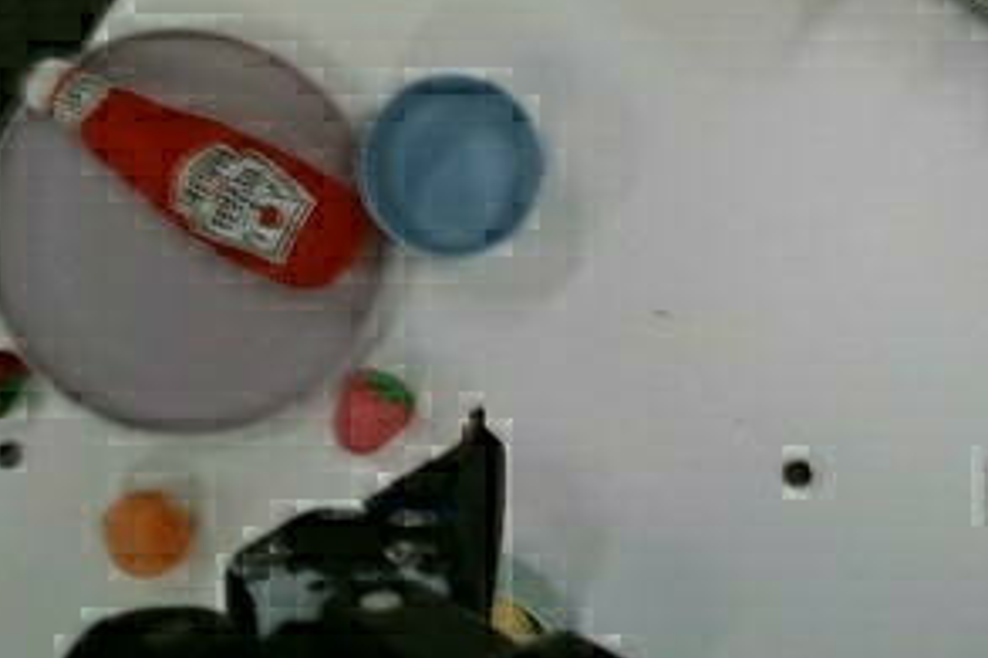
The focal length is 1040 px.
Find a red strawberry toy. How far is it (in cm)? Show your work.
Pixel: (375, 409)
Edge pixels: (338, 440), (400, 378)
Size in the image = sqrt((400 - 338)^2 + (440 - 378)^2) = 88 px
Real size ≈ 5.0 cm
Distance = focal length * real size / size in the image = 1040 * 5.0 / 88 = 59.1 cm
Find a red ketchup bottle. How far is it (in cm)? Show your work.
Pixel: (254, 204)
Edge pixels: (23, 89), (355, 255)
Size in the image = sqrt((355 - 23)^2 + (255 - 89)^2) = 371 px
Real size ≈ 21.8 cm
Distance = focal length * real size / size in the image = 1040 * 21.8 / 371 = 61.1 cm
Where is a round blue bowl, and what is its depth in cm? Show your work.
Pixel: (450, 160)
Edge pixels: (413, 244), (493, 84)
Size in the image = sqrt((493 - 413)^2 + (244 - 84)^2) = 179 px
Real size ≈ 10.4 cm
Distance = focal length * real size / size in the image = 1040 * 10.4 / 179 = 60.4 cm
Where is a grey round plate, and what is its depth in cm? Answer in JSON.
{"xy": [187, 345], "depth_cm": 62.2}
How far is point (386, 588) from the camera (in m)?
0.102
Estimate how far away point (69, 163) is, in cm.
62.1
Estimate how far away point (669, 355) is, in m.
0.640
